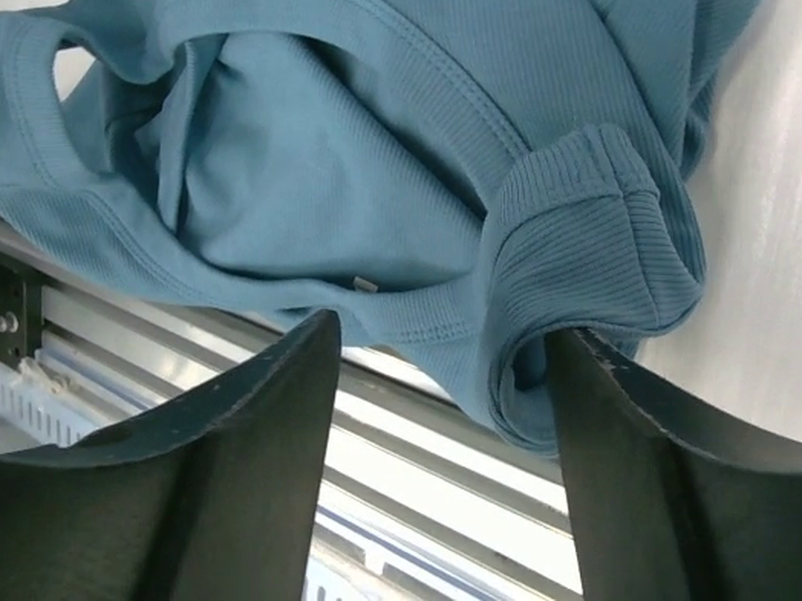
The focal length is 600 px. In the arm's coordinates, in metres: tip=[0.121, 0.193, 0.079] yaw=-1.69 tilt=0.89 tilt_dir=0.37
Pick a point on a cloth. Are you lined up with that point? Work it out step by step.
Cloth: pixel (421, 84)
Spot straight below the gripper: (546, 276)
Offset right in the image ≈ -0.020 m
Offset up in the image ≈ 0.061 m
Image right, in the arm's axes = (cos(yaw), sin(yaw)) = (cos(-1.69), sin(-1.69)) = (-0.119, -0.993)
Image up, in the arm's axes = (-sin(yaw), cos(yaw)) = (0.993, -0.119)
Move = offset right × image right + offset up × image up = -0.020 × (-0.119, -0.993) + 0.061 × (0.993, -0.119) = (0.063, 0.013) m
Goal = tip + move = (0.121, 0.193) + (0.063, 0.013) = (0.184, 0.206) m
Length of the move = √(0.063² + 0.013²) = 0.064 m
Lined up (within 0.02 m)? 0.064 ≥ 0.02, so no
